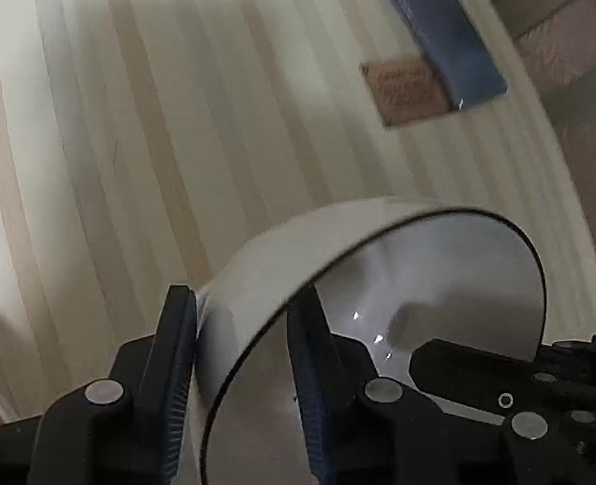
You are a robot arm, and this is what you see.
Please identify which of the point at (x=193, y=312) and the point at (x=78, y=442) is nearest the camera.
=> The point at (x=78, y=442) is the nearer one.
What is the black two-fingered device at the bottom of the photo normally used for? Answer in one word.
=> Gripping
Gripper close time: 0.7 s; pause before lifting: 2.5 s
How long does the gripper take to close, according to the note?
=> 0.7 s
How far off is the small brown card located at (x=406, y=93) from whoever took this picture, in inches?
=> That's 12.7 inches.
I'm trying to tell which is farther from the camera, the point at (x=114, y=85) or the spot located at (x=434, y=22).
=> The spot located at (x=434, y=22) is further away.
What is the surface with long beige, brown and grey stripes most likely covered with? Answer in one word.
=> Cloth
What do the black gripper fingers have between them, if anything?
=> The wall of a white, dark-rimmed container
